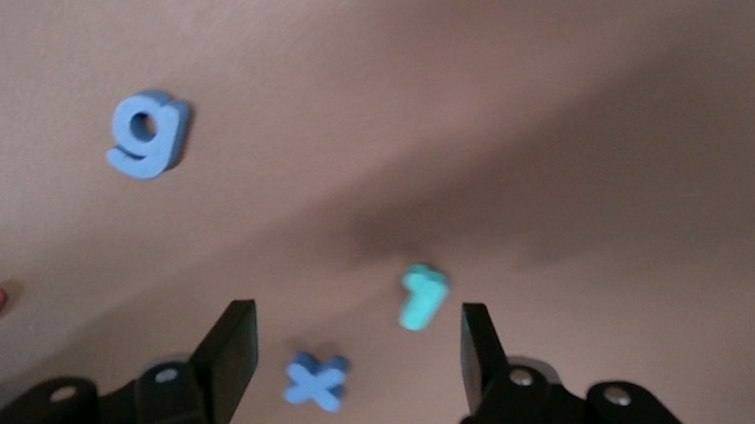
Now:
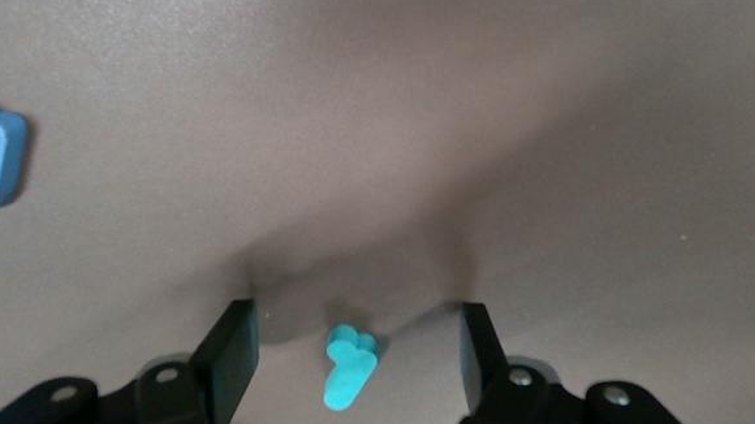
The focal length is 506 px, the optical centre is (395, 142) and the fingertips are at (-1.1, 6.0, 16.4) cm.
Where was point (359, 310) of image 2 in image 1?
[430, 251]
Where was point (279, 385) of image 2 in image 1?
[365, 310]
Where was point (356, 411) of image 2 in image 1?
[429, 331]
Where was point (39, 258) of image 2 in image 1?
[193, 208]
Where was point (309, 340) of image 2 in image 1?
[389, 272]
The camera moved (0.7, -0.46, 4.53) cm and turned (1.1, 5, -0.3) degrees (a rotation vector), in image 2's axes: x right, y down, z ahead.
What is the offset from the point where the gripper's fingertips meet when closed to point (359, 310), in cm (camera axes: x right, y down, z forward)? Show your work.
In image 1: (430, 251)
Lens distortion: small
Corrected for the turn = (430, 251) rotated by (-1.1, -5, 0.3) degrees = (385, 261)
Disparity in y = 261 - 310 = -49 px
Pixels from centre = 261 - 142 = 119 px
Depth = (focal length * move down - pixels from centre * move ahead) / disparity = (506 * (-0.46) - 119 * 4.53) / (-49) = (-232.76 - 539.07) / (-49) = -771.83 / (-49) = 15.8 cm
Right of the camera = (x - centre x) * depth / focal length = (359 - 395) * 15.8 / 506 = -1.1 cm
Down from the camera = (y - centre y) * depth / focal length = (310 - 142) * 15.8 / 506 = 5.2 cm
From the fingertips = (right, down, depth) - fingertips = (-1.1, 5.2, 15.8) - (-1.1, 6.0, 16.4) = (0.0, -0.8, -0.6) cm
Would closing now pinch that exact spot? yes
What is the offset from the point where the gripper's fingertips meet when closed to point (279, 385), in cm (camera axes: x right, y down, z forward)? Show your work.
In image 1: (365, 310)
Lens distortion: small
Corrected for the turn = (365, 310) rotated by (-1.1, -5, 0.3) degrees = (319, 322)
Disparity in y = 322 - 385 = -63 px
Pixels from centre = 322 - 142 = 180 px
Depth = (focal length * move down - pixels from centre * move ahead) / disparity = (506 * (-0.46) - 180 * 4.53) / (-63) = (-232.76 - 815.4) / (-63) = -1048.16 / (-63) = 16.6 cm
Right of the camera = (x - centre x) * depth / focal length = (279 - 395) * 16.6 / 506 = -3.8 cm
Down from the camera = (y - centre y) * depth / focal length = (385 - 142) * 16.6 / 506 = 8.0 cm
From the fingertips = (right, down, depth) - fingertips = (-3.8, 8.0, 16.6) - (-1.1, 6.0, 16.4) = (-2.7, 2.0, 0.2) cm
Would closing now pinch that exact spot? no
